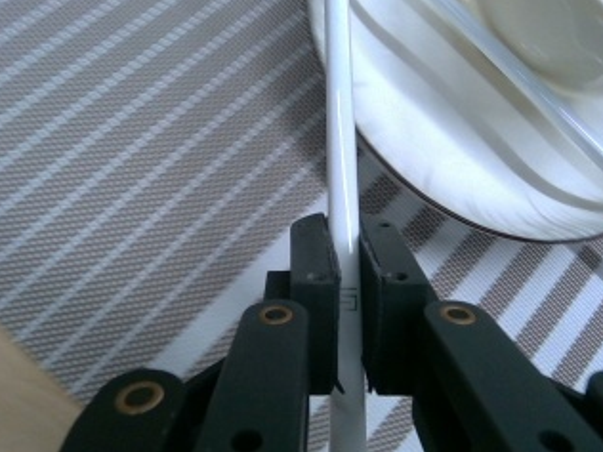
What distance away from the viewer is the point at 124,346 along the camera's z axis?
0.15 metres

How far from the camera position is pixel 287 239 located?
163 millimetres

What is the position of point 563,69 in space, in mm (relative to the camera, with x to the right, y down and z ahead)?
(93, -55, 145)

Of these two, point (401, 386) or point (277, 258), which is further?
point (277, 258)

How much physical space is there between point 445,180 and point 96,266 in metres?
0.14

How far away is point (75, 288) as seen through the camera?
146 mm

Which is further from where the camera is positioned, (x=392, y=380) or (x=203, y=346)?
(x=203, y=346)

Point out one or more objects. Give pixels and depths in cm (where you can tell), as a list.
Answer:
- cream bowl [586, 25]: 12.3 cm
- thin white stick [338, 140]
- striped placemat [90, 140]: 15.5 cm
- white saucer [472, 159]: 17.7 cm

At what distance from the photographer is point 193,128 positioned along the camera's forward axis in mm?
163

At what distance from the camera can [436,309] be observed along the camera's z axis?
0.07 m

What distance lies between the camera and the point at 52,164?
15.1 centimetres

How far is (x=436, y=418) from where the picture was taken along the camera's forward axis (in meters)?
0.07

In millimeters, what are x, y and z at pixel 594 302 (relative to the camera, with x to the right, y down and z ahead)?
(133, 35, 186)

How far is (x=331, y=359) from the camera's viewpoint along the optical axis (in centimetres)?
7.9

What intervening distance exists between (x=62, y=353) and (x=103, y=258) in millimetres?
35

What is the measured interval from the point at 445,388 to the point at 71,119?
0.512ft

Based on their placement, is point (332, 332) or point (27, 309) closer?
point (332, 332)

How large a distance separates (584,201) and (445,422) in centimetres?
15.3
